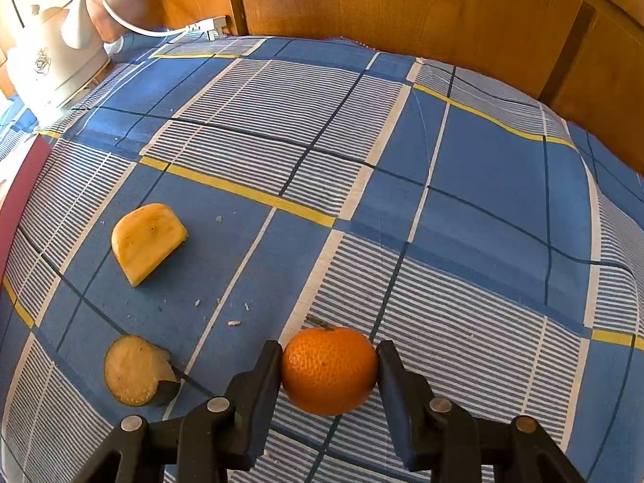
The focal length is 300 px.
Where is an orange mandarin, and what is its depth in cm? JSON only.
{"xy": [329, 368], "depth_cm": 9.9}
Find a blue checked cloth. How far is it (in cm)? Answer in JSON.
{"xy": [478, 203], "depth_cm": 16.5}
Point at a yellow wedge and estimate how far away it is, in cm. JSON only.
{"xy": [146, 243], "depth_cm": 13.5}
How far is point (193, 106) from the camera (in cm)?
20.9
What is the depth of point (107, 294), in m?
0.145
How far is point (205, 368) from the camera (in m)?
0.131
